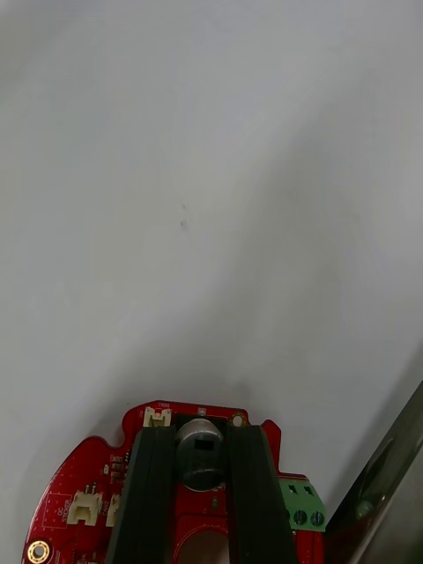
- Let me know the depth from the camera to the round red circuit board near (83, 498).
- ~101mm
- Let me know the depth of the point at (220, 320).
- ~127mm
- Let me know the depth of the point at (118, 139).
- ~122mm
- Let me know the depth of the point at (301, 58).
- ~135mm
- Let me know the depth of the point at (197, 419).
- ~107mm
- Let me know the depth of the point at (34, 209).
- ~116mm
